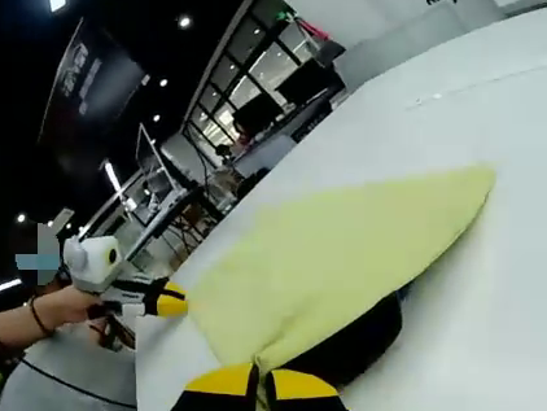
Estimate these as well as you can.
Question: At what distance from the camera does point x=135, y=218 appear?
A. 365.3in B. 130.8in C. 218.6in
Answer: C. 218.6in

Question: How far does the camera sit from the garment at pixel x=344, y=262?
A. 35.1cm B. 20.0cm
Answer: B. 20.0cm

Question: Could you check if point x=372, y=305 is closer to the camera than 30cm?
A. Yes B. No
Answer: A. Yes

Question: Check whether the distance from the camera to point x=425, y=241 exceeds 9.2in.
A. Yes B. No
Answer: B. No

